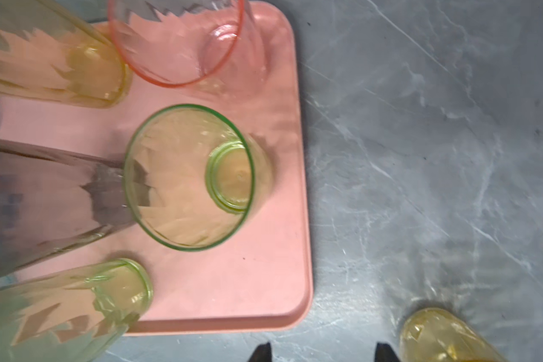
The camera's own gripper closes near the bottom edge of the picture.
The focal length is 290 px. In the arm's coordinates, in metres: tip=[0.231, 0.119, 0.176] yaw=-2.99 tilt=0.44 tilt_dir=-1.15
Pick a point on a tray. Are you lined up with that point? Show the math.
Tray: at (282, 236)
Going straight down, the gripper lands at: (339, 249)
Offset right in the image ≈ -0.053 m
Offset up in the image ≈ 0.010 m
Image right, in the arm's axes = (cos(yaw), sin(yaw)) = (cos(-2.99), sin(-2.99)) = (-0.989, -0.151)
Image up, in the arm's axes = (-sin(yaw), cos(yaw)) = (0.151, -0.989)
Move = offset right · image right + offset up · image up = -0.053 · (-0.989, -0.151) + 0.010 · (0.151, -0.989) = (0.054, -0.002) m
New position = tip + move = (0.231, 0.119) + (0.054, -0.002) = (0.285, 0.117) m
Distance to move = √(0.054² + (-0.002)²) = 0.054 m
Lined up (within 0.02 m)? 0.054 ≥ 0.02, so no
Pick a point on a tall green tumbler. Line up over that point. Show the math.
Tall green tumbler: at (4, 347)
Going straight down, the gripper lands at: (339, 249)
Offset right in the image ≈ -0.176 m
Offset up in the image ≈ -0.029 m
Image right, in the arm's axes = (cos(yaw), sin(yaw)) = (cos(-2.99), sin(-2.99)) = (-0.989, -0.151)
Image up, in the arm's axes = (-sin(yaw), cos(yaw)) = (0.151, -0.989)
Move = offset right · image right + offset up · image up = -0.176 · (-0.989, -0.151) + (-0.029) · (0.151, -0.989) = (0.170, 0.055) m
New position = tip + move = (0.231, 0.119) + (0.170, 0.055) = (0.401, 0.174) m
Distance to move = √(0.170² + 0.055²) = 0.179 m
Lined up before the move (within 0.02 m)? 0.179 ≥ 0.02, so no
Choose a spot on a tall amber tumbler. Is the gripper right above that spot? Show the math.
Tall amber tumbler: at (4, 36)
Going straight down, the gripper lands at: (339, 249)
Offset right in the image ≈ -0.189 m
Offset up in the image ≈ 0.132 m
Image right, in the arm's axes = (cos(yaw), sin(yaw)) = (cos(-2.99), sin(-2.99)) = (-0.989, -0.151)
Image up, in the arm's axes = (-sin(yaw), cos(yaw)) = (0.151, -0.989)
Move = offset right · image right + offset up · image up = -0.189 · (-0.989, -0.151) + 0.132 · (0.151, -0.989) = (0.207, -0.102) m
New position = tip + move = (0.231, 0.119) + (0.207, -0.102) = (0.438, 0.017) m
Distance to move = √(0.207² + (-0.102)²) = 0.231 m
Lined up (within 0.02 m)? 0.231 ≥ 0.02, so no
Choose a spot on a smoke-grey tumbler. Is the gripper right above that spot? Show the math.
Smoke-grey tumbler: at (4, 195)
Going straight down, the gripper lands at: (339, 249)
Offset right in the image ≈ -0.170 m
Offset up in the image ≈ 0.048 m
Image right, in the arm's axes = (cos(yaw), sin(yaw)) = (cos(-2.99), sin(-2.99)) = (-0.989, -0.151)
Image up, in the arm's axes = (-sin(yaw), cos(yaw)) = (0.151, -0.989)
Move = offset right · image right + offset up · image up = -0.170 · (-0.989, -0.151) + 0.048 · (0.151, -0.989) = (0.175, -0.022) m
New position = tip + move = (0.231, 0.119) + (0.175, -0.022) = (0.406, 0.097) m
Distance to move = √(0.175² + (-0.022)²) = 0.176 m
Lined up (within 0.02 m)? 0.176 ≥ 0.02, so no
